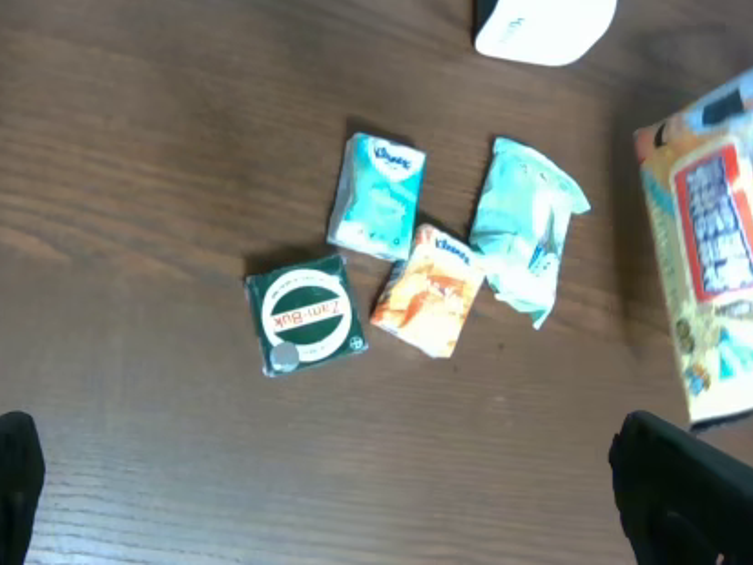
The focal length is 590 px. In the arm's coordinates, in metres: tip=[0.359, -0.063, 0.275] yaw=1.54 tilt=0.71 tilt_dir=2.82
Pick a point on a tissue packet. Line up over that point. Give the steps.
Tissue packet: at (529, 201)
Where the gripper would land: (207, 389)
Offset right in the image ~ 0.204 m
Offset up in the image ~ 0.126 m
Image right, in the arm's axes = (cos(yaw), sin(yaw)) = (cos(1.54), sin(1.54)) = (0.031, 1.000)
Image up, in the arm's axes = (-sin(yaw), cos(yaw)) = (-1.000, 0.031)
Move = offset right * image right + offset up * image up = 0.204 * (0.031, 1.000) + 0.126 * (-1.000, 0.031) = (-0.120, 0.208) m
Target = tip + move = (0.359, -0.063) + (-0.120, 0.208) = (0.239, 0.145) m
Distance to move = sqrt((-0.120)**2 + 0.208**2) = 0.240 m
Already lined up (within 0.02 m)? 0.240 >= 0.02, so no
